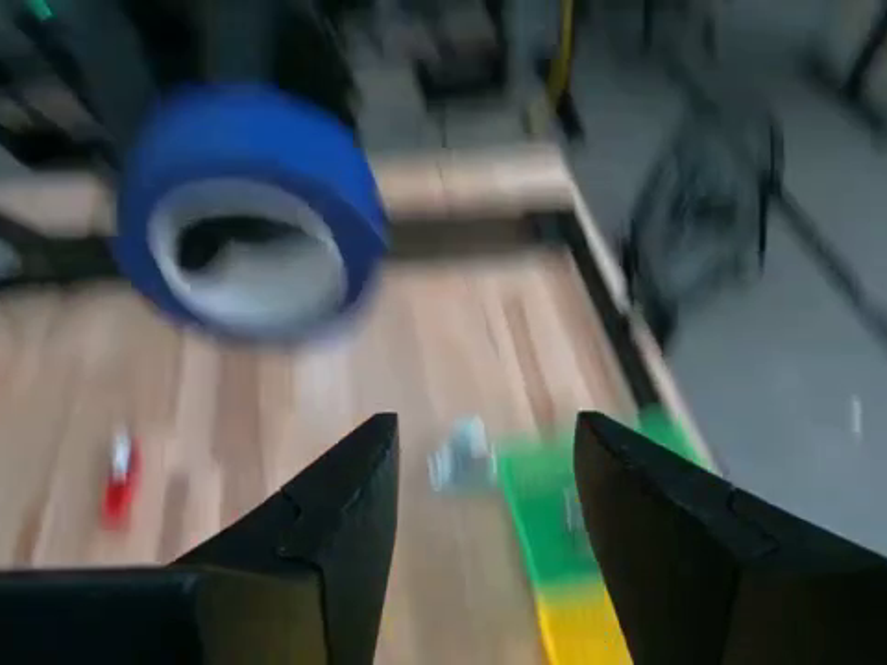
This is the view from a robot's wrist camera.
Question: Distance from the end of the fingers to the held roll at (250, 209), please. (in cm) Reply in plain English.
Answer: I estimate 7.8 centimeters.

